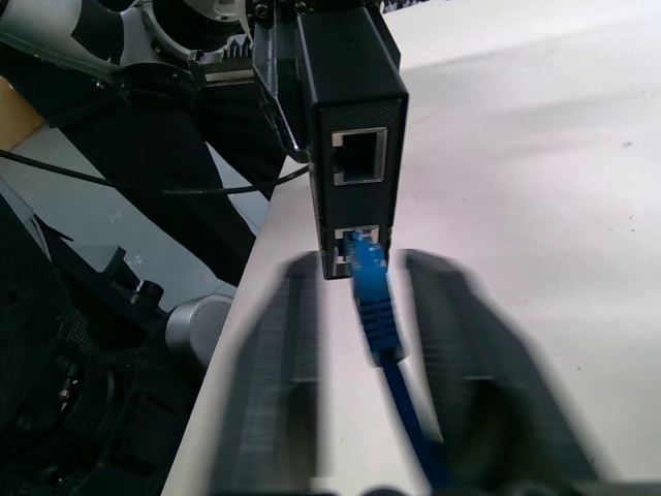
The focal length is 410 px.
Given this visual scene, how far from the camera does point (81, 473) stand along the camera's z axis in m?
0.30

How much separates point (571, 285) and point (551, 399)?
0.15 m

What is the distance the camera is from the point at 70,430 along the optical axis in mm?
290

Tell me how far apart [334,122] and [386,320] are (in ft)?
0.14

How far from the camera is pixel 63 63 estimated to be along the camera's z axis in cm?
29.5

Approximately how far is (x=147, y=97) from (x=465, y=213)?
0.827 feet

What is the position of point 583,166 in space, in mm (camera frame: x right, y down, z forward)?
(151, -47, 236)

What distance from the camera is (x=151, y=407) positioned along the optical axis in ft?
1.14

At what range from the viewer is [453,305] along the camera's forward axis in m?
0.08

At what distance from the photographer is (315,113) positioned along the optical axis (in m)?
0.08

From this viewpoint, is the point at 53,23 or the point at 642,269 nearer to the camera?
the point at 642,269

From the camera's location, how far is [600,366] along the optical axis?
16.1cm

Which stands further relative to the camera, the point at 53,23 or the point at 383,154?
the point at 53,23

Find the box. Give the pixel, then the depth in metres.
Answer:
(351, 82), 0.082 metres

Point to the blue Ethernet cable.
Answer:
[372, 301]

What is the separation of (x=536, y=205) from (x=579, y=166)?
1.51 inches

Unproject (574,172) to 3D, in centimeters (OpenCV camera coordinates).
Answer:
(14.6, -4.4, 23.6)

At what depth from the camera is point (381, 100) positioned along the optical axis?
7.9 cm

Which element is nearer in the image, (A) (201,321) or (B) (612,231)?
(B) (612,231)
